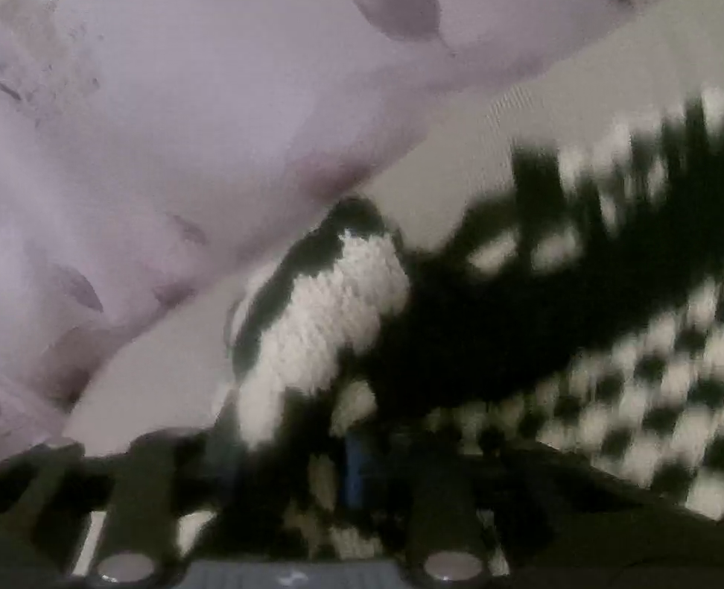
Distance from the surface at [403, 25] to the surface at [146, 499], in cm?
About 37.0 centimetres.

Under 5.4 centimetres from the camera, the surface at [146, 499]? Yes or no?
no

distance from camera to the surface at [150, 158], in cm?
Close to 42.9 centimetres.

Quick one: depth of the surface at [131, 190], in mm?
I'd estimate 460 millimetres.

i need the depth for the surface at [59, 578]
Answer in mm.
Around 51 millimetres.

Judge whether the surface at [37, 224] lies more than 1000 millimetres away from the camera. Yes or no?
no

